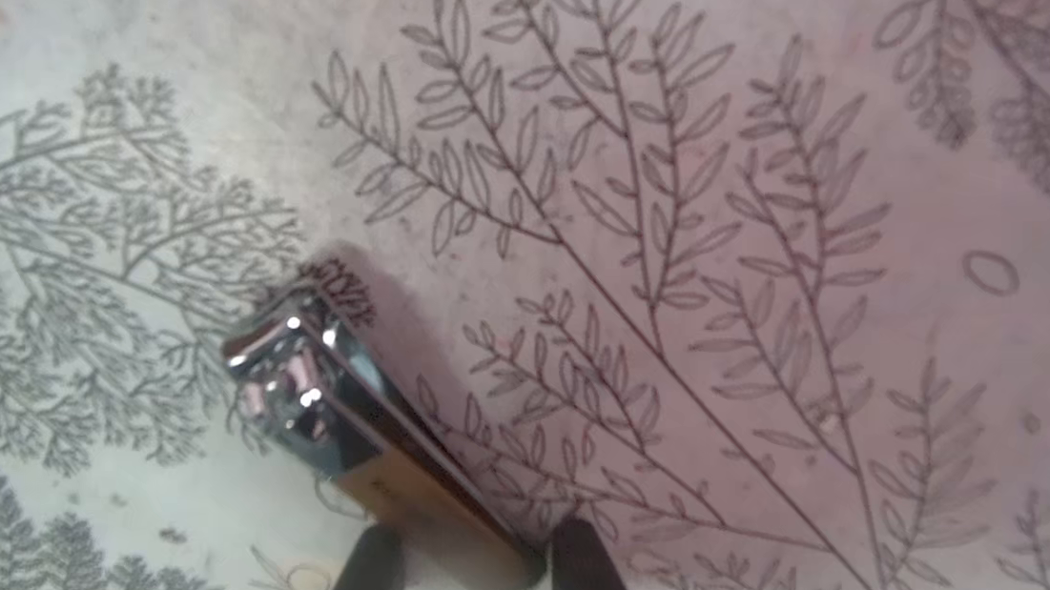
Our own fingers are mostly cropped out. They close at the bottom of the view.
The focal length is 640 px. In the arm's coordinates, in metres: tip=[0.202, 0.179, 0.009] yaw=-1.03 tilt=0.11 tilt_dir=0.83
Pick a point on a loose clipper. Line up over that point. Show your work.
Loose clipper: pixel (308, 397)
Going straight down, the gripper lands at: (476, 567)
Gap right in the image ≈ -0.021 m
Gap up in the image ≈ 0.030 m
Image right, in the arm's axes = (cos(yaw), sin(yaw)) = (cos(-1.03), sin(-1.03)) = (0.515, -0.857)
Image up, in the arm's axes = (-sin(yaw), cos(yaw)) = (0.857, 0.515)
Move = gap right × image right + gap up × image up = -0.021 × (0.515, -0.857) + 0.030 × (0.857, 0.515) = (0.015, 0.033) m
Target = tip + move = (0.202, 0.179) + (0.015, 0.033) = (0.217, 0.212) m
Distance to move = √(0.015² + 0.033²) = 0.036 m
Lined up already (within 0.02 m)? 0.036 ≥ 0.02, so no
